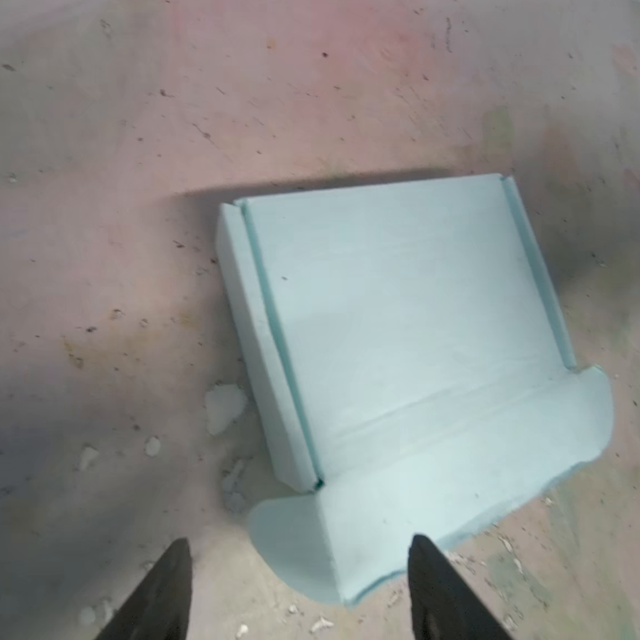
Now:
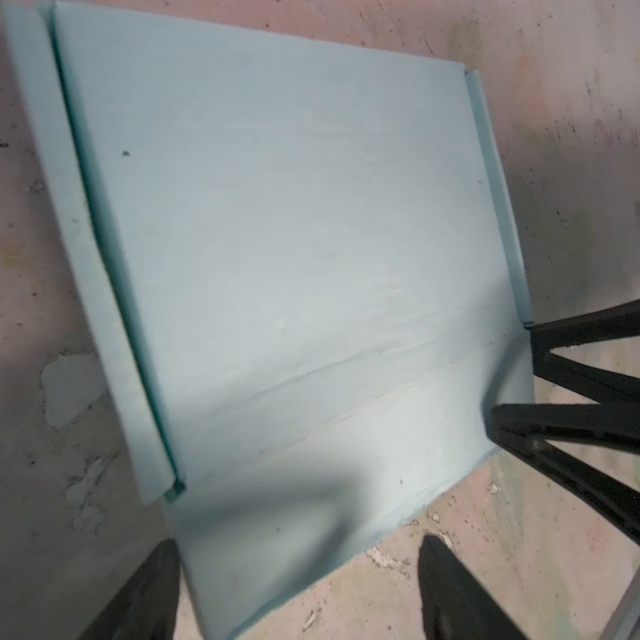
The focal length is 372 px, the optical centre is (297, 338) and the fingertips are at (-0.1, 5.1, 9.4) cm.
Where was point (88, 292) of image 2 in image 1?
[268, 361]
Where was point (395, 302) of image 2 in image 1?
[457, 357]
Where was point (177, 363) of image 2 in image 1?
[316, 403]
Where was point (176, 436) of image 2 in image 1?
[317, 450]
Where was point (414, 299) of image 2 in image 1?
[471, 354]
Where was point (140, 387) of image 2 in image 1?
[297, 418]
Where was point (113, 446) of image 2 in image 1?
[249, 450]
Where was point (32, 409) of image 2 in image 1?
[200, 422]
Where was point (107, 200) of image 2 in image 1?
[276, 307]
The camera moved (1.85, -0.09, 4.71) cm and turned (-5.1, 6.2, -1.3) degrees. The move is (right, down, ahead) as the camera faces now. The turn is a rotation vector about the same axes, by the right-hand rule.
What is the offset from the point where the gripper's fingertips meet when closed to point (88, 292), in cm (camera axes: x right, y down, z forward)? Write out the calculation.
In image 1: (268, 361)
Lens distortion: small
With the camera's turn undone = (268, 361) rotated by (5.1, -6.2, 1.3) degrees = (227, 327)
Shift in x = 227 - 88 = 139 px
Pixels from centre = 227 - 297 = -70 px
Depth = (focal length * move right - pixels from centre * move ahead) / shift = (372 * 1.85 - (-70) * 4.71) / 139 = (688.2 - (-329.7)) / 139 = 1017.9 / 139 = 7.3 cm
Right of the camera = (x - centre x) * depth / focal length = (88 - 297) * 7.3 / 372 = -4.1 cm
Down from the camera = (y - centre y) * depth / focal length = (292 - 338) * 7.3 / 372 = -0.9 cm
Offset = (right, down, depth) - fingertips = (-4.1, -0.9, 7.3) - (-0.1, 5.1, 9.4) = (-4.0, -6.0, -2.1) cm
Is that point where the fingertips would close? no
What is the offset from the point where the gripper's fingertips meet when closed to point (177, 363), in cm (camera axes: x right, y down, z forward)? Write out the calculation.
In image 1: (316, 403)
Lens distortion: small
With the camera's turn undone = (316, 403) rotated by (5.1, -6.2, 1.3) degrees = (275, 369)
Shift in x = 275 - 177 = 98 px
Pixels from centre = 275 - 297 = -22 px
Depth = (focal length * move right - pixels from centre * move ahead) / shift = (372 * 1.85 - (-22) * 4.71) / 98 = (688.2 - (-103.62)) / 98 = 791.82 / 98 = 8.1 cm
Right of the camera = (x - centre x) * depth / focal length = (177 - 297) * 8.1 / 372 = -2.6 cm
Down from the camera = (y - centre y) * depth / focal length = (363 - 338) * 8.1 / 372 = 0.5 cm
Offset = (right, down, depth) - fingertips = (-2.6, 0.5, 8.1) - (-0.1, 5.1, 9.4) = (-2.5, -4.6, -1.3) cm
Is that point where the fingertips would close? no
